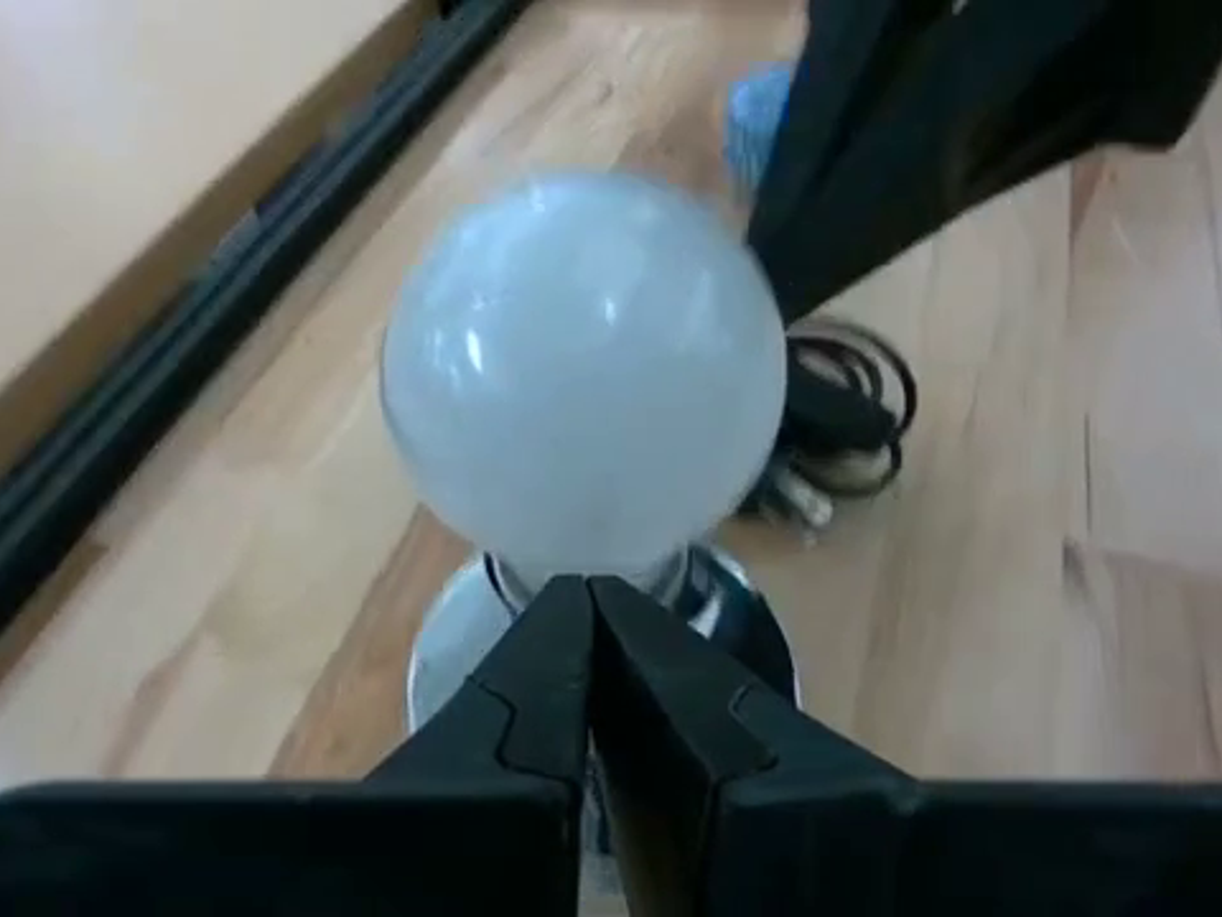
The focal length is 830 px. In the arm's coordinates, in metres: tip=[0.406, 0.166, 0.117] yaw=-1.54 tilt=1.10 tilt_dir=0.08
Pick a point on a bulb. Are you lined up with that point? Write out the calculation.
Bulb: at (586, 375)
Where the gripper would land if lowered straight down: (610, 874)
Error right in the image ≈ 0.003 m
Error up in the image ≈ 0.024 m
Image right, in the arm's axes = (cos(yaw), sin(yaw)) = (cos(-1.54), sin(-1.54)) = (0.031, -1.000)
Image up, in the arm's axes = (-sin(yaw), cos(yaw)) = (1.000, 0.031)
Move = error right · image right + error up · image up = 0.003 · (0.031, -1.000) + 0.024 · (1.000, 0.031) = (0.024, -0.002) m
New position = tip + move = (0.406, 0.166) + (0.024, -0.002) = (0.430, 0.164) m
Distance to move = √(0.024² + (-0.002)²) = 0.024 m
Lined up (within 0.02 m)? 0.024 ≥ 0.02, so no
